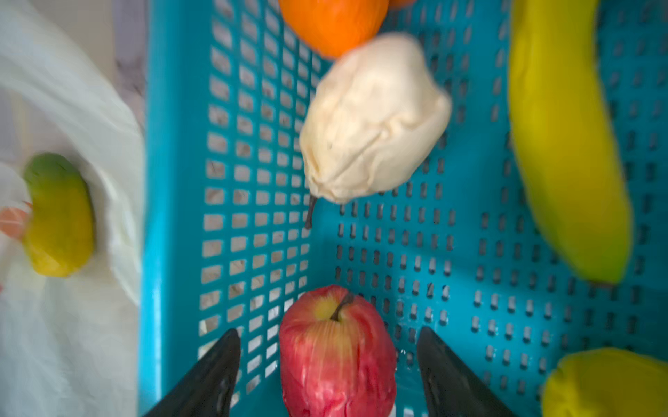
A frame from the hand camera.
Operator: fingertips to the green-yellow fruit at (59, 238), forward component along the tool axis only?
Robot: 124 mm.
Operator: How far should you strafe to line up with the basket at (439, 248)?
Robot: Right by 72 mm.
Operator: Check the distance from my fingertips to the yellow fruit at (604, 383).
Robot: 118 mm.
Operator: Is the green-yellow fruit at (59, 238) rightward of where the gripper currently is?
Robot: No.
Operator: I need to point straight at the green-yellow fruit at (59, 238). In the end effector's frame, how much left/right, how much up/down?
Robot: Left by 251 mm, then down by 36 mm.
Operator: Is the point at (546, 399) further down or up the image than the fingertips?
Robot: Down.
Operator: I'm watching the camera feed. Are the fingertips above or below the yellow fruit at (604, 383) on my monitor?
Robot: Above.
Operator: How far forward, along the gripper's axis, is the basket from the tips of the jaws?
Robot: 59 mm.
